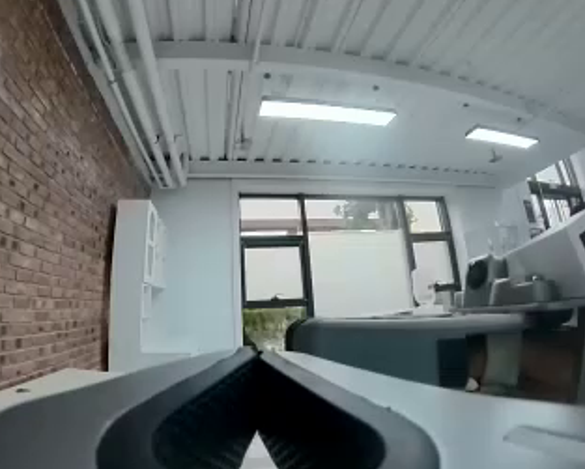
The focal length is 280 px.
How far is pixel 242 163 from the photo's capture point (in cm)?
368.3

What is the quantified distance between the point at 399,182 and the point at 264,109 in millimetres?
2999

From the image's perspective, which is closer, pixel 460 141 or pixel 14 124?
pixel 14 124

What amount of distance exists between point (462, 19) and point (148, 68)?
7.648ft

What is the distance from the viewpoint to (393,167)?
14.150 feet

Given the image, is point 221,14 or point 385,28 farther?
point 385,28

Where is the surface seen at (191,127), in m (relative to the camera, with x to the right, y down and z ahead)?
(-1.077, -1.156, 2.785)

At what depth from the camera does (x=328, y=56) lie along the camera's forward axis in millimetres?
1961

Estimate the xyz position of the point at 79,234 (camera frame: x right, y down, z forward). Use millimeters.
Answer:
(-1298, 17, 1442)

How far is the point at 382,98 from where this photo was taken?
264.8 centimetres

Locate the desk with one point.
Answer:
[40, 391]

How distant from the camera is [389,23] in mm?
1765

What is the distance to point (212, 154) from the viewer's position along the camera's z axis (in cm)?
343.0

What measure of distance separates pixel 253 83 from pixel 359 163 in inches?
91.00

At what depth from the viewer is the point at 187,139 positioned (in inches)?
117.64

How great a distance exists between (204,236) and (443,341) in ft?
11.297

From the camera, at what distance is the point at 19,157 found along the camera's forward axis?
2.758 feet

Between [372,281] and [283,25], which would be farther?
[372,281]
